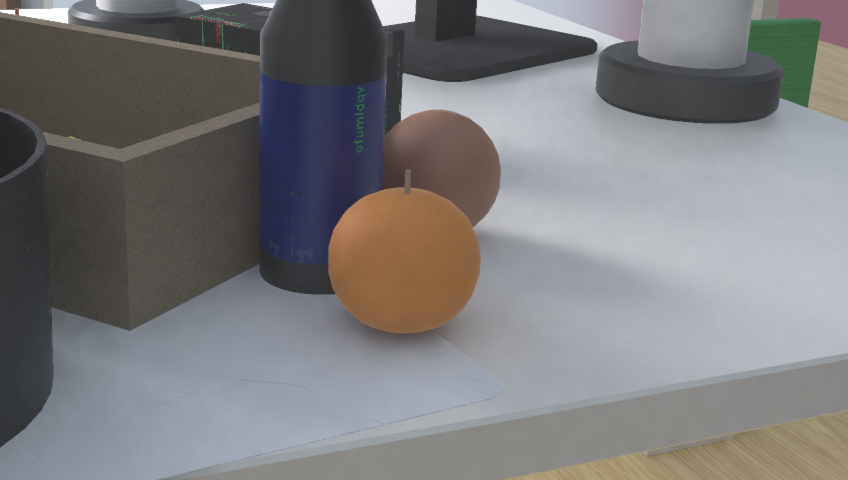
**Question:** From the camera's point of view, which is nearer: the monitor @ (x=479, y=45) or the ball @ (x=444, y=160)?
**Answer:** ball

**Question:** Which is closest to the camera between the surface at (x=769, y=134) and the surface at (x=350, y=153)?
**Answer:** surface at (x=350, y=153)

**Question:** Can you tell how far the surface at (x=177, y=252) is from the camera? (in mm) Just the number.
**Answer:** 546

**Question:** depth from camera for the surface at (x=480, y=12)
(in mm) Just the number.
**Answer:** 1301

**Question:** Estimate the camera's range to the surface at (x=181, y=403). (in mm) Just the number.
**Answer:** 469

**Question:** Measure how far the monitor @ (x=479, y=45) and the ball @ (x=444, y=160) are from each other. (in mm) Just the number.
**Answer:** 492

